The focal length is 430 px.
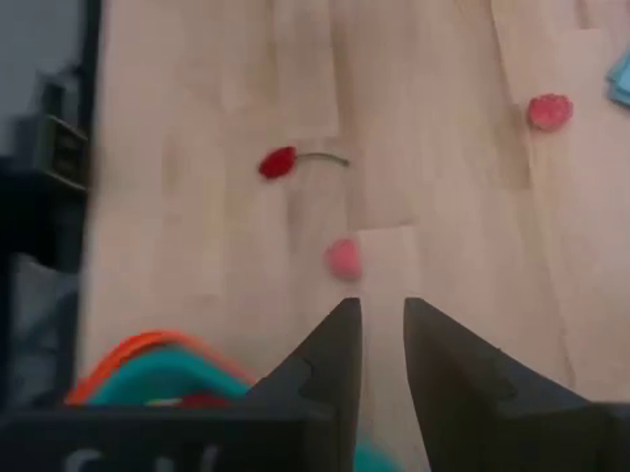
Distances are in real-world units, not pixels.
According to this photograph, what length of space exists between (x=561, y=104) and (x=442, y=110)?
0.288 ft

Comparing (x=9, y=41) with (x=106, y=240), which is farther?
(x=9, y=41)

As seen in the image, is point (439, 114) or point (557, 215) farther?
point (439, 114)

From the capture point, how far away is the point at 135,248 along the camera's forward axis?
326 millimetres

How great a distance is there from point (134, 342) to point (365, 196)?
183 millimetres

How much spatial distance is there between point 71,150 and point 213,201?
106 mm

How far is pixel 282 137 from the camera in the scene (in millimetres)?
338

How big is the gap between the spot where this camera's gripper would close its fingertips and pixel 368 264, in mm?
198

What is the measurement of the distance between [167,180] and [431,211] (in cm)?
20.4

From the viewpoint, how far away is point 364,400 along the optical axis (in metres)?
0.282

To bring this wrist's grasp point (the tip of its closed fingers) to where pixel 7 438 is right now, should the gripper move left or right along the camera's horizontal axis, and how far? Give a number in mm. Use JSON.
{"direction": "left", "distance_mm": 44}

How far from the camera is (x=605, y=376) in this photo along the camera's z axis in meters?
0.269

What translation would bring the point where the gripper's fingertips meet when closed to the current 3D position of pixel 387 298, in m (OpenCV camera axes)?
(0.033, 0.025, 0.190)

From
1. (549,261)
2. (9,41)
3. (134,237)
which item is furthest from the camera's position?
(9,41)

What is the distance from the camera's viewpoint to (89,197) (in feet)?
1.119

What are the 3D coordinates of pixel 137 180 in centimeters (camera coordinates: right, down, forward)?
(-13.7, -4.3, 34.1)

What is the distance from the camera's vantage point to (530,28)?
1.127 feet

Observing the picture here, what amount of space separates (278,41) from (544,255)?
27.4 cm

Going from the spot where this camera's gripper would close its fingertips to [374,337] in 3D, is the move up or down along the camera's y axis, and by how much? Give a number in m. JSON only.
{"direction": "down", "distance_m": 0.051}

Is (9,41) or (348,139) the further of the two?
(9,41)

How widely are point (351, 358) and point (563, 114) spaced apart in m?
0.318

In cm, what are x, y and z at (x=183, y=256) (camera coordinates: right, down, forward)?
(-9.6, 1.5, 32.1)

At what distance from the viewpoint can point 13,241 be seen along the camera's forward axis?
335mm

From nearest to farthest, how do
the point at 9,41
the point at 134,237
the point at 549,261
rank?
the point at 549,261
the point at 134,237
the point at 9,41

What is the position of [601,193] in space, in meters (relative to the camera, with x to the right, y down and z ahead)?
(0.215, -0.032, 0.301)

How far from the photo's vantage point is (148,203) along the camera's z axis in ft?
1.098

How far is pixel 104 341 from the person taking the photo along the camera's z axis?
12.20 inches
